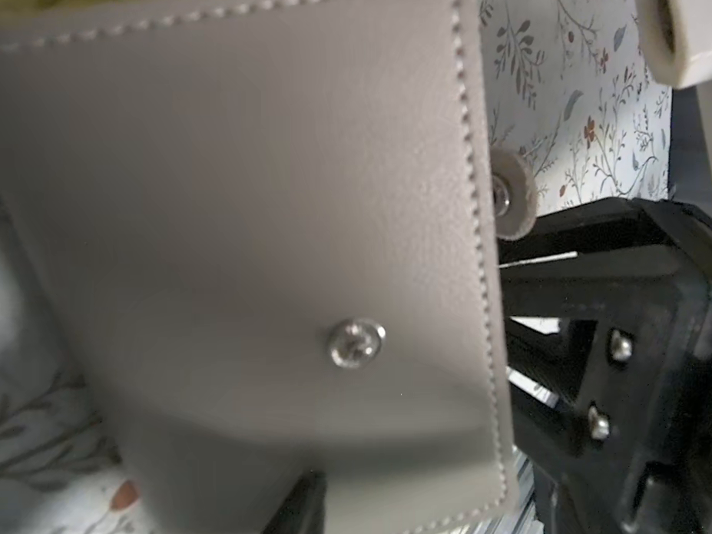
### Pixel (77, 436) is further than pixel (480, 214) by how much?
Roughly 2.6 cm farther from the camera.

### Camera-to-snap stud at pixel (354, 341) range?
I'd say 8.9 cm.

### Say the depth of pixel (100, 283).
I'd estimate 8.5 cm.

